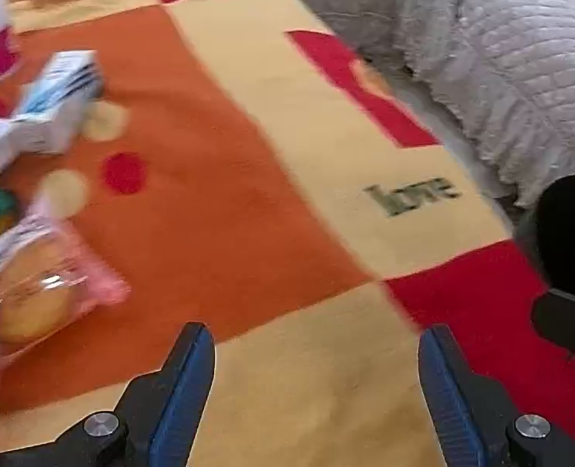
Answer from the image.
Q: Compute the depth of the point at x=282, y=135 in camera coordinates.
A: 29.2 centimetres
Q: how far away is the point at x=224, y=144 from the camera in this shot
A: 28.3 centimetres
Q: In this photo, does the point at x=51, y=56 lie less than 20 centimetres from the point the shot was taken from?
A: No
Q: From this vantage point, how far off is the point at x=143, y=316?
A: 21.4 centimetres
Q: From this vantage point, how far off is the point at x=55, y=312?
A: 19.2 centimetres
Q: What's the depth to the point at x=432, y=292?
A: 23.2 centimetres
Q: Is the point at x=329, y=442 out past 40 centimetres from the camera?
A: No
